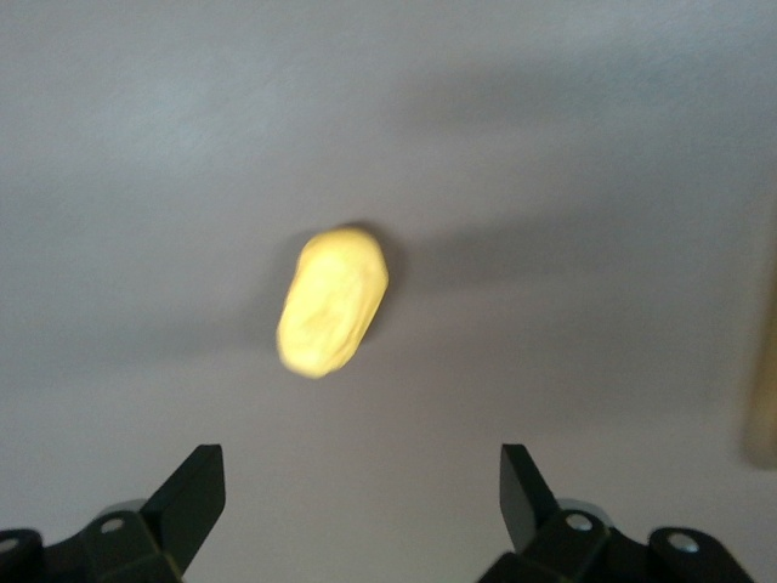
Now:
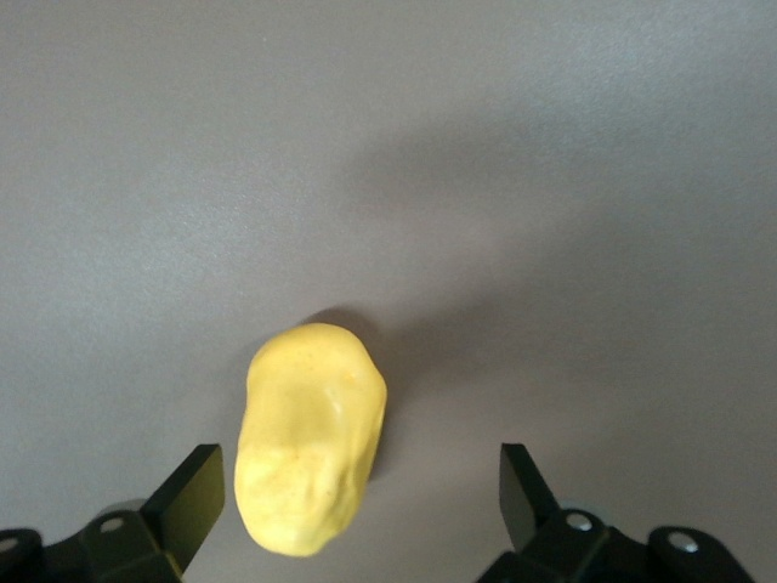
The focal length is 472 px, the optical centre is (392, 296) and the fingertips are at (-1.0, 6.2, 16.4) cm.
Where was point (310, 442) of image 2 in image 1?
[336, 306]
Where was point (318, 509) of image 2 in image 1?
[332, 347]
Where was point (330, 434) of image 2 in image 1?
[350, 302]
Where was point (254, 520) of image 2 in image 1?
[289, 346]
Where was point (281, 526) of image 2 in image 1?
[306, 353]
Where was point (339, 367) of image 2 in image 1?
[367, 264]
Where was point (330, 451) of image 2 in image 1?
[348, 313]
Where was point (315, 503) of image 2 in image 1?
[331, 343]
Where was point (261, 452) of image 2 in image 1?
[303, 306]
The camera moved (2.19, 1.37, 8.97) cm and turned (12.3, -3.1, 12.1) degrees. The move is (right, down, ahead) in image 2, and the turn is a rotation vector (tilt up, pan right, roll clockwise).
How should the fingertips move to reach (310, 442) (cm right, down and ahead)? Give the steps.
Same point in image 1: (336, 306)
Lens distortion: small
Without the rotation = (336, 306) rotated by (-12.3, 3.1, -12.1) degrees = (375, 418)
Parallax in x = 375 - 310 = 65 px
Pixels from centre = 375 - 392 = -17 px
Depth = (focal length * move right - pixels from centre * move ahead) / parallax = (472 * 2.19 - (-17) * 8.97) / 65 = (1033.68 - (-152.49)) / 65 = 1186.17 / 65 = 18.2 cm
Right of the camera = (x - centre x) * depth / focal length = (310 - 392) * 18.2 / 472 = -3.2 cm
Down from the camera = (y - centre y) * depth / focal length = (442 - 296) * 18.2 / 472 = 5.6 cm
Offset = (right, down, depth) - fingertips = (-3.2, 5.6, 18.2) - (-1.0, 6.2, 16.4) = (-2.2, -0.6, 1.8) cm
Between the fingers? no
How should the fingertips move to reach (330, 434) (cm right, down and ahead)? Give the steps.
Same point in image 1: (350, 302)
Lens distortion: small
Without the rotation = (350, 302) rotated by (-12.3, 3.1, -12.1) degrees = (388, 411)
Parallax in x = 388 - 330 = 58 px
Pixels from centre = 388 - 392 = -4 px
Depth = (focal length * move right - pixels from centre * move ahead) / parallax = (472 * 2.19 - (-4) * 8.97) / 58 = (1033.68 - (-35.88)) / 58 = 1069.56 / 58 = 18.4 cm
Right of the camera = (x - centre x) * depth / focal length = (330 - 392) * 18.4 / 472 = -2.4 cm
Down from the camera = (y - centre y) * depth / focal length = (434 - 296) * 18.4 / 472 = 5.4 cm
Offset = (right, down, depth) - fingertips = (-2.4, 5.4, 18.4) - (-1.0, 6.2, 16.4) = (-1.4, -0.8, 2.0) cm
Between the fingers? no
